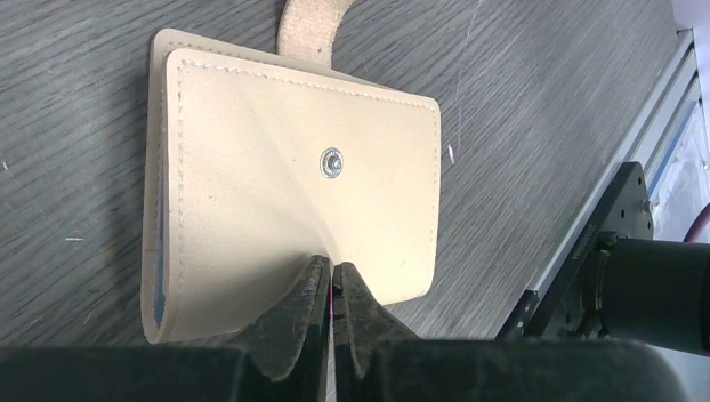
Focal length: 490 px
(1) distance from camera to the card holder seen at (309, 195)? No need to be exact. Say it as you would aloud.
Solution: Fourteen centimetres
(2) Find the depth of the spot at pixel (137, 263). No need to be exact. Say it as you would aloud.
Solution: Thirteen centimetres
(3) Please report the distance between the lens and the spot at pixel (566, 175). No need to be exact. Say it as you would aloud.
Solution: Thirty centimetres
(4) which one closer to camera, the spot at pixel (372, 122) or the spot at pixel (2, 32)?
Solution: The spot at pixel (2, 32)
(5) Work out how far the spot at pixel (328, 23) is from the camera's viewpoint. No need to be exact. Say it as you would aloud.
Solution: Sixteen centimetres
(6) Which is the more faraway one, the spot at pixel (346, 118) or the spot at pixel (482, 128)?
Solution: The spot at pixel (482, 128)
